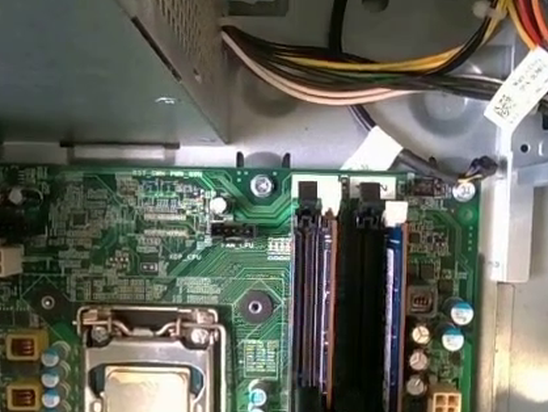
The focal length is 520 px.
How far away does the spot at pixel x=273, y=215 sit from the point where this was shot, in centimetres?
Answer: Close to 18.5 cm.
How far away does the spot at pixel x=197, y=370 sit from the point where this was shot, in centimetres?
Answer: Close to 18.1 cm.
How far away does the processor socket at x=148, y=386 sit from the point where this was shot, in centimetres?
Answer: Close to 18.0 cm.
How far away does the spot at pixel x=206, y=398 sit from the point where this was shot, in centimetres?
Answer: Close to 18.1 cm.
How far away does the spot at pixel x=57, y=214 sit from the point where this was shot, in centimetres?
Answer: Close to 18.7 cm.
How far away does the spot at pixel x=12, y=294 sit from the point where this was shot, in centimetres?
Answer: Close to 18.6 cm.
